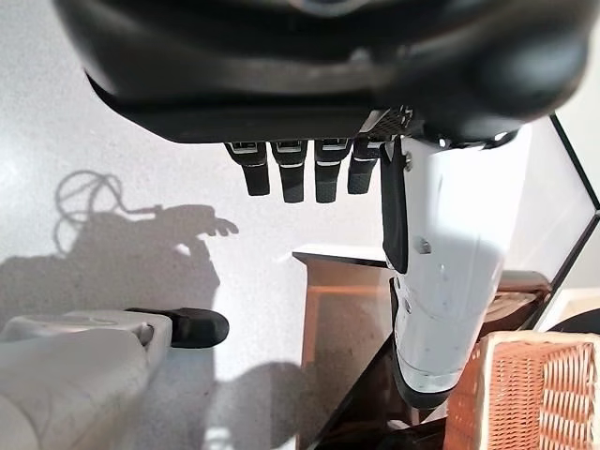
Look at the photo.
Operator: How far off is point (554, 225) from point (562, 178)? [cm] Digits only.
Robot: 26.1
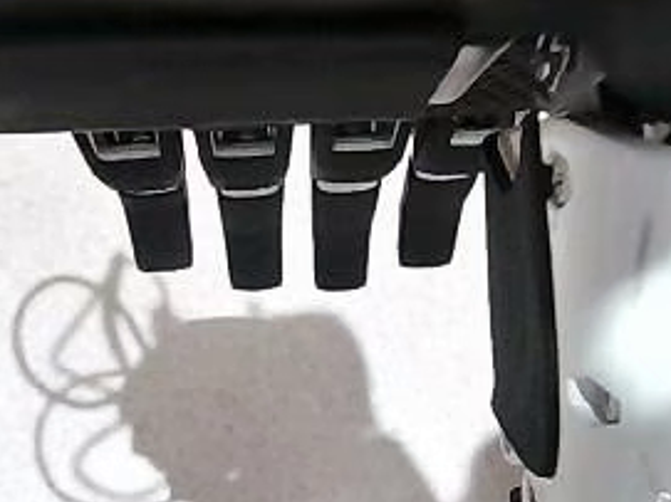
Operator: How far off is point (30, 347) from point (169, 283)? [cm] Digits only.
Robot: 10.5
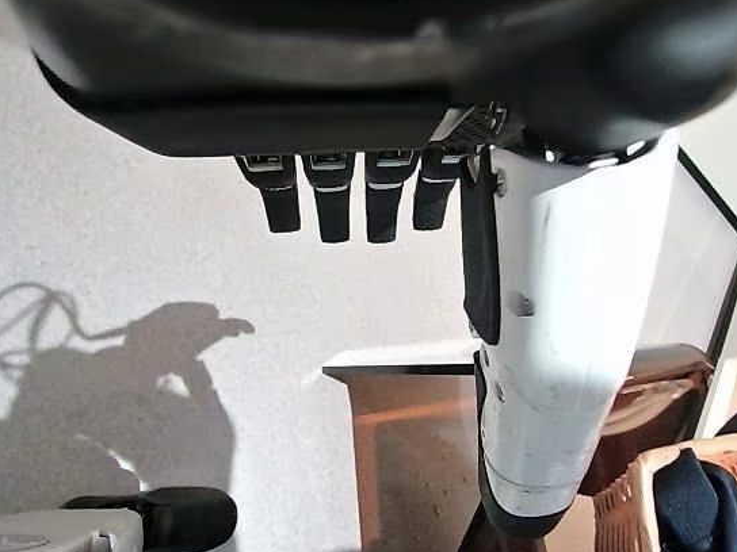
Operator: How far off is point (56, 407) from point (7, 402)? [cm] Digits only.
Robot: 4.5
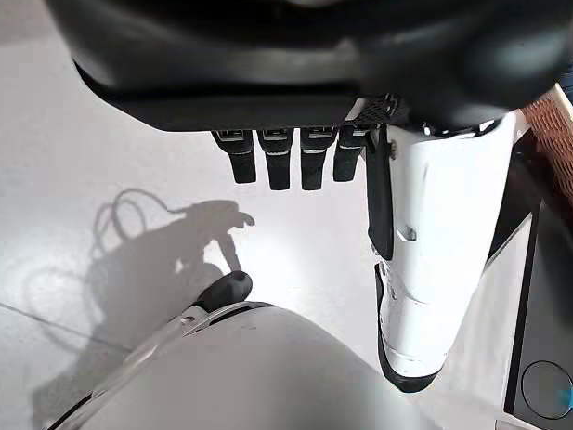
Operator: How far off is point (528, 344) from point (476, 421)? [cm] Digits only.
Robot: 16.6
